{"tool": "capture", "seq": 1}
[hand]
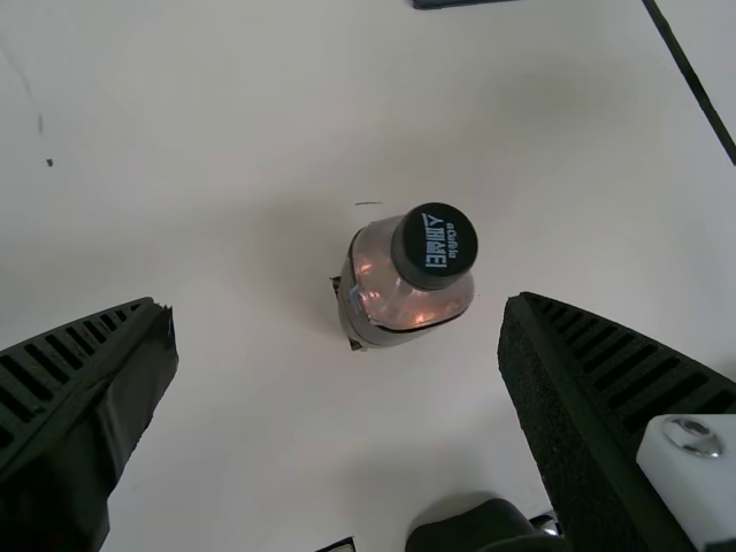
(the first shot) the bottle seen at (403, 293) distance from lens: 22.6 cm
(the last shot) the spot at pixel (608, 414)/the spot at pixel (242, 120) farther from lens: the spot at pixel (242, 120)
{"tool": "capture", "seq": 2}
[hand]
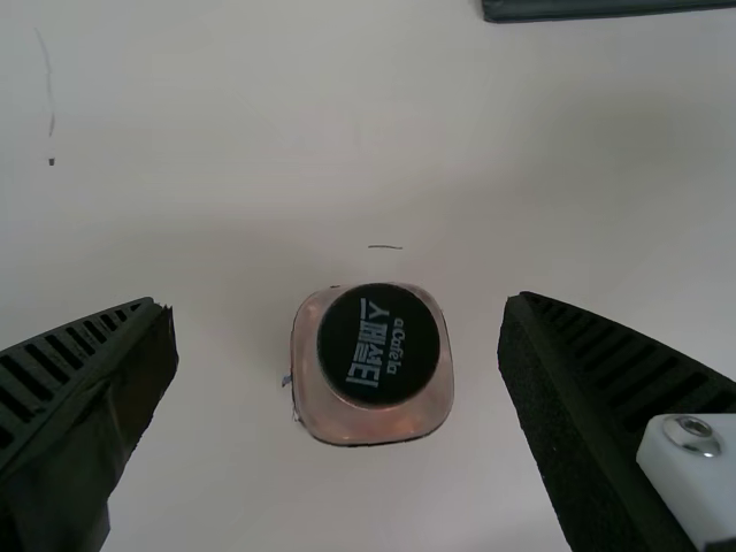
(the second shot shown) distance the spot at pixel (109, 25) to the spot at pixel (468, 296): 36.8 cm
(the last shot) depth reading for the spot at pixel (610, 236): 33.6 cm
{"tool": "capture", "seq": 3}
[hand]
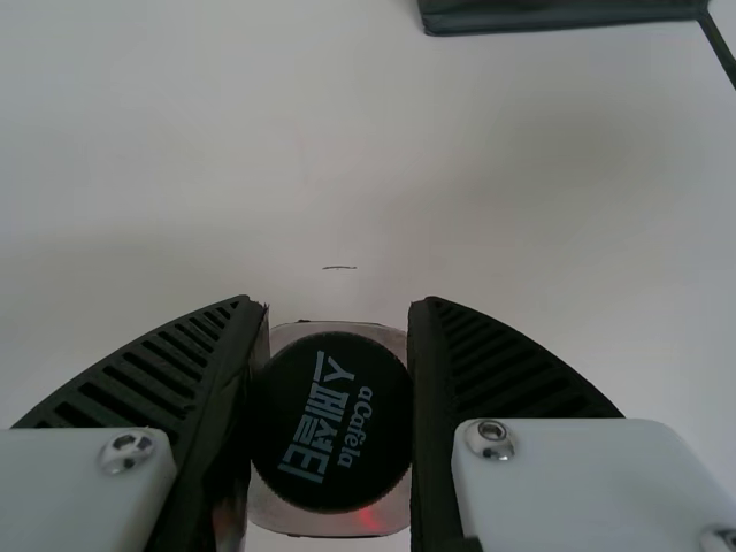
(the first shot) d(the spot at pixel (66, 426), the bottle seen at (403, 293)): 16.9 cm
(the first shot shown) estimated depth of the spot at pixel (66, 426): 7.2 cm
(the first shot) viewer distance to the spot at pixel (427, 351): 36.5 cm
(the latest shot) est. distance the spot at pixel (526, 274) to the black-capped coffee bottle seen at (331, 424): 26.9 cm
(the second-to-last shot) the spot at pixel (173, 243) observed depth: 31.9 cm
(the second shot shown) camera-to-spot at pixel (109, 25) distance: 37.2 cm
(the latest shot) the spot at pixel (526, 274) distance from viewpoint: 33.3 cm
